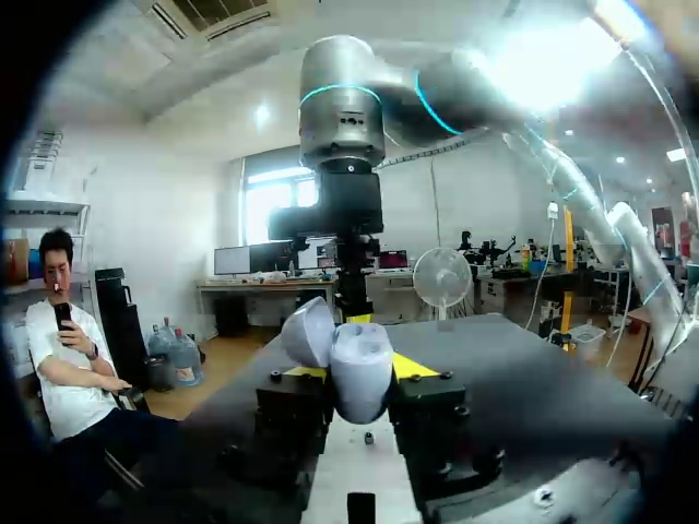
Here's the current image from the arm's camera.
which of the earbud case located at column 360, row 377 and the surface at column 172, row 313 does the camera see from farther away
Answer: surface at column 172, row 313
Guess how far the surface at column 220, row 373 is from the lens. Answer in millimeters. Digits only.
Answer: 1626
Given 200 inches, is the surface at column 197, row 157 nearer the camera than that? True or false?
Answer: True
